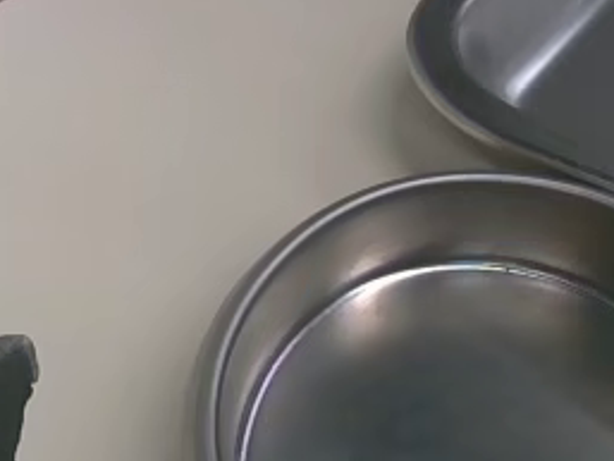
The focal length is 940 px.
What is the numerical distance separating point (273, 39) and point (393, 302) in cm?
10.1

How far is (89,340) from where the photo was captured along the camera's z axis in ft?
0.627

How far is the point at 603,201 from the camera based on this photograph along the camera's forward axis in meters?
0.185

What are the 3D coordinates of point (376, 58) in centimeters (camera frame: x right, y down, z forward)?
(1.8, -4.6, 25.7)

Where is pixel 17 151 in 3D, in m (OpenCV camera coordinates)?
(-0.073, -0.020, 0.237)

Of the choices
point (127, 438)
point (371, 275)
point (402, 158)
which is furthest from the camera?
point (402, 158)

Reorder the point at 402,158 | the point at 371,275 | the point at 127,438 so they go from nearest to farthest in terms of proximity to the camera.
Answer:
the point at 127,438 < the point at 371,275 < the point at 402,158

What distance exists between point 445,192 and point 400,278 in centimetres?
2.0

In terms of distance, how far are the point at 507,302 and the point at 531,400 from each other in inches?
0.92

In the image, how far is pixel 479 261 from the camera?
202 mm

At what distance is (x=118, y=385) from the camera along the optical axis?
0.183 m

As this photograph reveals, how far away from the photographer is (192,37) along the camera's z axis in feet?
0.880

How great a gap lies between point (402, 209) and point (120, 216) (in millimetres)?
67

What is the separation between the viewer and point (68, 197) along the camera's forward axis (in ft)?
0.733

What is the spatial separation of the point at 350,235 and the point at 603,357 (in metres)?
0.055

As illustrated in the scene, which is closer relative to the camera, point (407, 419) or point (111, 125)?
point (407, 419)

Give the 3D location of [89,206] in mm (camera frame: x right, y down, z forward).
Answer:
(-51, -5, 220)

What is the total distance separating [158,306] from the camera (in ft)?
0.645

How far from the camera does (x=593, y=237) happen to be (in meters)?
0.190

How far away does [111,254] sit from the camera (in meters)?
0.209

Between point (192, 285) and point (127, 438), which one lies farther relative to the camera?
point (192, 285)

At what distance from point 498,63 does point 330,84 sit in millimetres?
43

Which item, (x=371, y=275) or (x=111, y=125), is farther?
(x=111, y=125)
